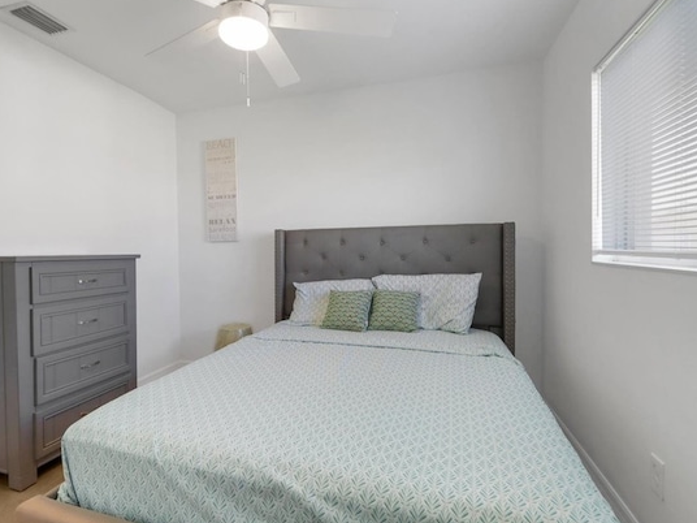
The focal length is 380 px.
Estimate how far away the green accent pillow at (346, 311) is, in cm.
251.8
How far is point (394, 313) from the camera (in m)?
2.445
